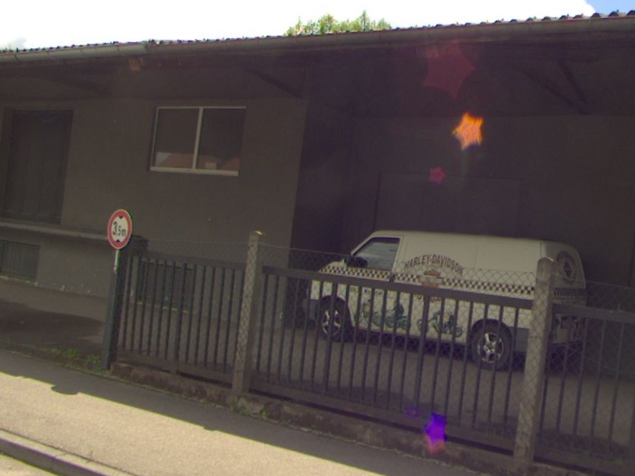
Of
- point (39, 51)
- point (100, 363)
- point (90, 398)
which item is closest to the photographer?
point (90, 398)

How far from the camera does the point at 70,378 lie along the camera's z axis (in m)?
8.61

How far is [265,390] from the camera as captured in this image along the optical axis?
7782mm

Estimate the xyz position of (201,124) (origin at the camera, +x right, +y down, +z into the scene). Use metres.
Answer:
(-2.22, -2.14, 15.92)

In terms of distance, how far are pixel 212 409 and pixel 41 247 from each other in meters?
12.3

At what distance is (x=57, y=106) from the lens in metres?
18.8

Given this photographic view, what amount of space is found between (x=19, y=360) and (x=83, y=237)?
7622 mm

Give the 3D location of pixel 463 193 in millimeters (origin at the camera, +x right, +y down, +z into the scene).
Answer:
(2643, -767, 13711)

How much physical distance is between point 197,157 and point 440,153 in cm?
493

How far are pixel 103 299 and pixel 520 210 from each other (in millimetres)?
8982

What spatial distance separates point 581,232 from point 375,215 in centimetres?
410

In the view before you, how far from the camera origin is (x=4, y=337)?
36.4ft

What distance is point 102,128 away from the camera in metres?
17.7

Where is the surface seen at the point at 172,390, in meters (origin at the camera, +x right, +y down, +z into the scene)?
(-1.48, 1.54, 8.26)

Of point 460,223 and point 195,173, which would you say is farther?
point 195,173

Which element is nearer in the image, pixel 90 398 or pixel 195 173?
pixel 90 398

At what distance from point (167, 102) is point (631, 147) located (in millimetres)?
9264

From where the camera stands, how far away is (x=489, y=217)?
1335cm

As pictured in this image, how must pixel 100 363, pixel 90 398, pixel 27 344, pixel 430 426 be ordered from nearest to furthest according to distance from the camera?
pixel 430 426 → pixel 90 398 → pixel 100 363 → pixel 27 344

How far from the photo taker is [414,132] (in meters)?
14.4

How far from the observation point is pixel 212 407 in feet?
25.0

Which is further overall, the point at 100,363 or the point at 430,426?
the point at 100,363

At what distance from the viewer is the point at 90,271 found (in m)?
17.4
